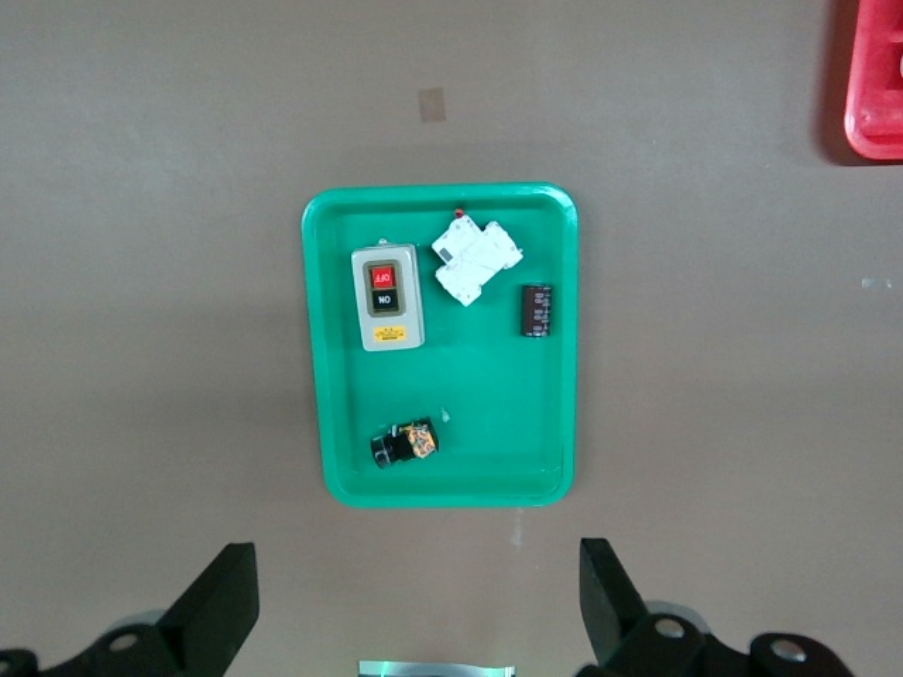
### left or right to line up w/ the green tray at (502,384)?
Right

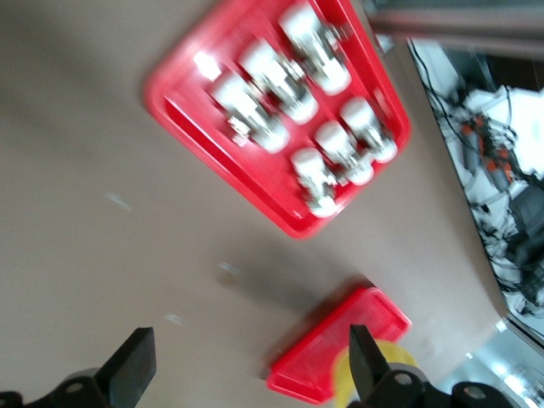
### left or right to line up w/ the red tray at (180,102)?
Left

